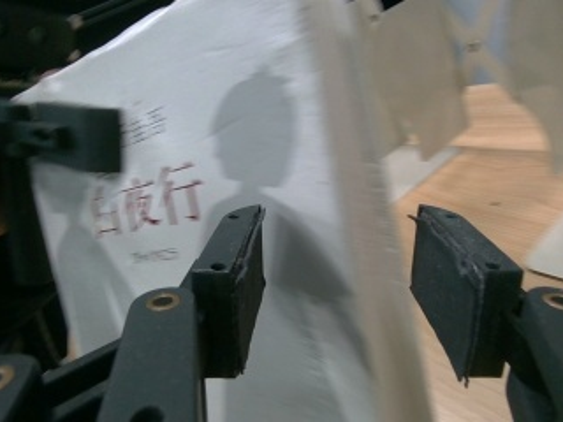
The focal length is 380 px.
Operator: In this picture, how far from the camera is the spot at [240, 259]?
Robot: Maybe 3 in.
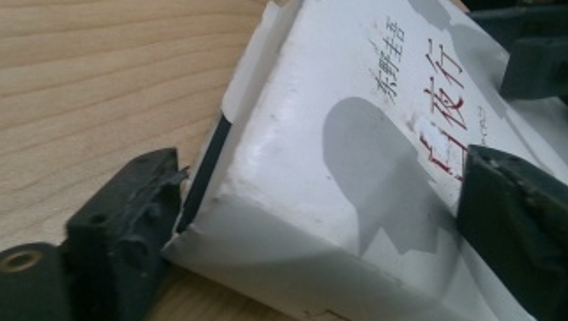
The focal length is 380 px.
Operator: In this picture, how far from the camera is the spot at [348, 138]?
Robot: Maybe 3 in.
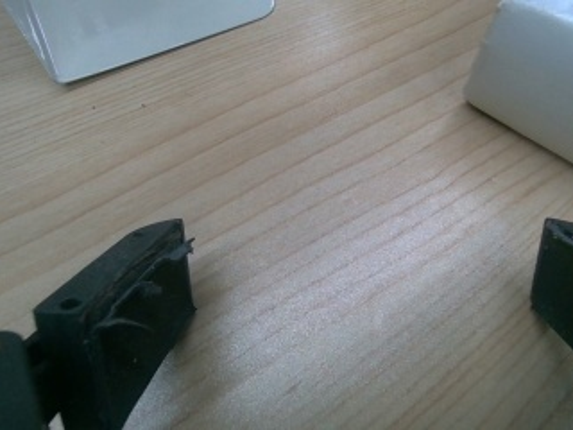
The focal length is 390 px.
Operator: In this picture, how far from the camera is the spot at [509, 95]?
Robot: Maybe 4 in.
